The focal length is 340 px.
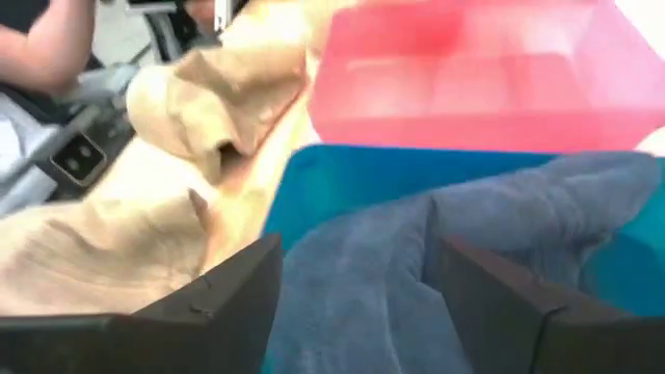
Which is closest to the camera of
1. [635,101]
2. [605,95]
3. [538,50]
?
[635,101]

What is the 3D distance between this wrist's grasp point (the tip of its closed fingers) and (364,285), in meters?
0.066

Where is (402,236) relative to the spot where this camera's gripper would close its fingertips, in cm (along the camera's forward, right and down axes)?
(4.6, 2.3, 0.3)

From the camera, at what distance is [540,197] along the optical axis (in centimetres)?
15.2

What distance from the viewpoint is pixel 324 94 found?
12.22 inches

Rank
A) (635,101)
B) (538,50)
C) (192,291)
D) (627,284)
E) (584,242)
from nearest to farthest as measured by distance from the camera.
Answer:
(192,291) → (584,242) → (627,284) → (635,101) → (538,50)

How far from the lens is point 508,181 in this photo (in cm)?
16.3

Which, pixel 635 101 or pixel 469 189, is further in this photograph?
pixel 635 101

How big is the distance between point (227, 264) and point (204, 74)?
0.339 metres

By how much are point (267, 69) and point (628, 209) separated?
1.097 feet

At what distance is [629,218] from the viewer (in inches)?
5.94

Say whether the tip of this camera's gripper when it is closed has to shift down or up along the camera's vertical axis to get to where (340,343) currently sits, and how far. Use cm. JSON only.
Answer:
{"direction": "down", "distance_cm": 5.5}

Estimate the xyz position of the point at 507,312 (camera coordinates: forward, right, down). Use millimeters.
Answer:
(70, 37, 26)

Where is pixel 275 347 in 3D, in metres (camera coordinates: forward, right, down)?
(0.184, -0.030, 0.087)

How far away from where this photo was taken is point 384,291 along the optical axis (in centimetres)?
16.0

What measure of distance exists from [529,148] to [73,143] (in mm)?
418

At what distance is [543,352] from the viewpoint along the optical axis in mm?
60

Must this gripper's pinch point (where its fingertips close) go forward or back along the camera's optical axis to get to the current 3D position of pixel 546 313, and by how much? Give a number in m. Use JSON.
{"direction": "back", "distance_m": 0.050}

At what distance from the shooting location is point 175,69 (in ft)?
1.176

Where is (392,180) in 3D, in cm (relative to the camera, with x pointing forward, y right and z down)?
(24.0, 4.4, -0.7)

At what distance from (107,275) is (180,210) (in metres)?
0.074

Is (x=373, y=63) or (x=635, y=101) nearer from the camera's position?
(x=635, y=101)

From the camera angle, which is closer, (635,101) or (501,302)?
(501,302)

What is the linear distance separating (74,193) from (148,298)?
18.0 cm

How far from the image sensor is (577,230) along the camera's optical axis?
5.84 inches

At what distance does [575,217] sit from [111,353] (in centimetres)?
17.3

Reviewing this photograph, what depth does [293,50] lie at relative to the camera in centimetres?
37.9
